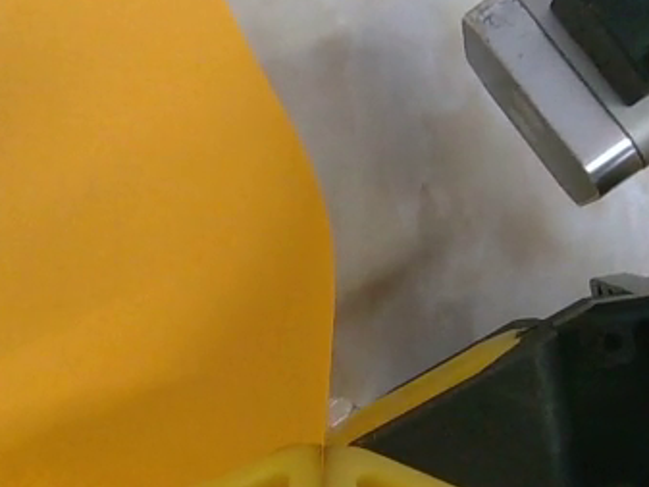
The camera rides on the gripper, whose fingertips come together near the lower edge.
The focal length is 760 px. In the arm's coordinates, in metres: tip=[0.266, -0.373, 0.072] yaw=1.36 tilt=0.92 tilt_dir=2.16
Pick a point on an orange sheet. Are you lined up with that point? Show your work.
Orange sheet: at (24, 283)
Where the gripper would land, going straight down: (116, 435)
Error right in the image ≈ -0.018 m
Error up in the image ≈ 0.026 m
Image right, in the arm's axes = (cos(yaw), sin(yaw)) = (cos(1.36), sin(1.36)) = (0.209, 0.978)
Image up, in the arm's axes = (-sin(yaw), cos(yaw)) = (-0.978, 0.209)
Move = error right × image right + error up × image up = -0.018 × (0.209, 0.978) + 0.026 × (-0.978, 0.209) = (-0.029, -0.012) m
Goal = tip + move = (0.266, -0.373) + (-0.029, -0.012) = (0.237, -0.385) m
Distance to move = √((-0.029)² + (-0.012)²) = 0.031 m
Lined up (within 0.02 m)? 0.031 ≥ 0.02, so no
